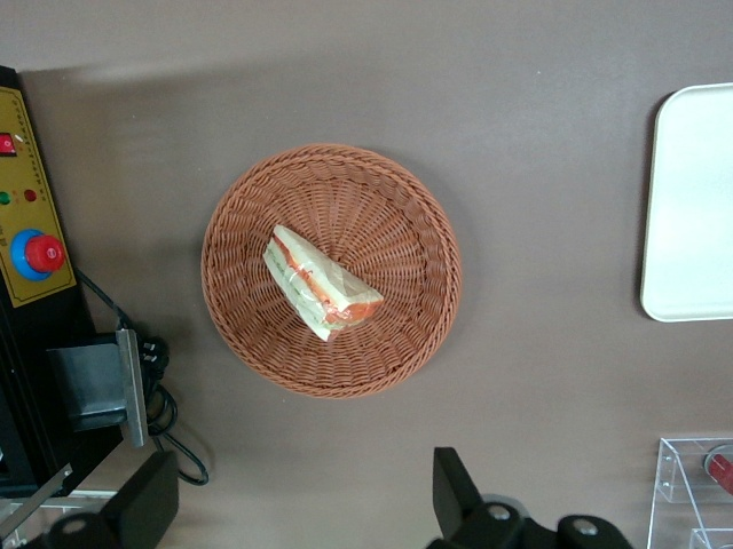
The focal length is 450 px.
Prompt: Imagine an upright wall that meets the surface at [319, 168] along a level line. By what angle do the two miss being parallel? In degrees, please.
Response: 29

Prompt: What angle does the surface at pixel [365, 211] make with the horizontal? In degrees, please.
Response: 7

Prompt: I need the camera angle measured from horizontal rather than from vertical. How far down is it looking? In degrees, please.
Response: 75

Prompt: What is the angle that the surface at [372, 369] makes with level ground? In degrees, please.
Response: 55

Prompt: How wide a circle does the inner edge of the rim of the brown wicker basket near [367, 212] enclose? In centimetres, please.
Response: 27

